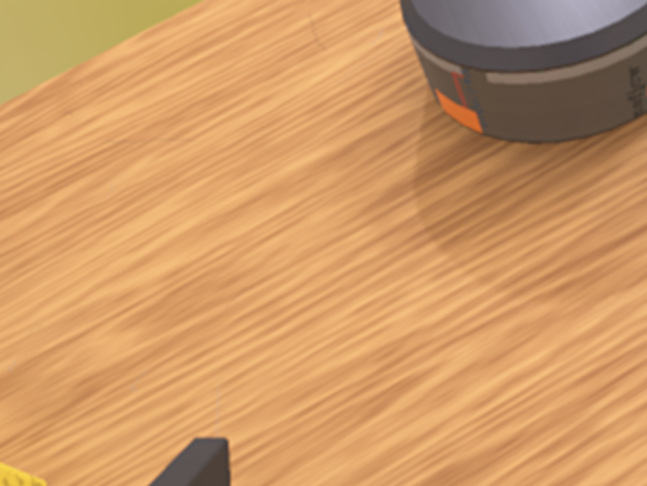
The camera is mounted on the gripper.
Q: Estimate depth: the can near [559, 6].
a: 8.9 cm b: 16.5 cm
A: b
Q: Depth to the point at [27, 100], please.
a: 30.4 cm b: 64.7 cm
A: a
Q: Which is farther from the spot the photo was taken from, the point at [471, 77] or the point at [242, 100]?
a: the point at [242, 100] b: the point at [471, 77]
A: a
